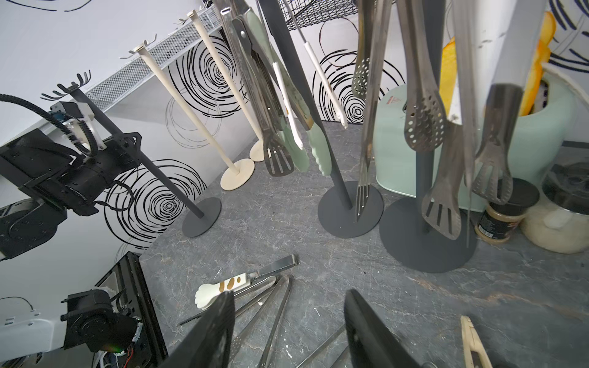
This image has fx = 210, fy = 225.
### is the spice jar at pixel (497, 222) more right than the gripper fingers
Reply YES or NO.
YES

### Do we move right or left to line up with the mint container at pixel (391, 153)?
Hmm, right.

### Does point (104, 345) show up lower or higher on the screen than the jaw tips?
Point (104, 345) is lower in the frame.

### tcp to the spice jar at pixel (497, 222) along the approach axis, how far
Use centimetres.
Still 16.5 centimetres.

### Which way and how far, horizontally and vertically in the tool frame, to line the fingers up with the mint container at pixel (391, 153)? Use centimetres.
It's 17.5 centimetres to the right and 2.8 centimetres down in the gripper's frame.

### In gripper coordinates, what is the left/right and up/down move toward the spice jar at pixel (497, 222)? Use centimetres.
The alignment correction needed for the spice jar at pixel (497, 222) in the gripper's own frame is 28.1 centimetres to the right and 8.0 centimetres down.

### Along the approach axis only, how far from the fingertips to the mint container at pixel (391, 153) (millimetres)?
Approx. 277 millimetres.

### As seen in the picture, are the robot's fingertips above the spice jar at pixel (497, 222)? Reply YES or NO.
NO.

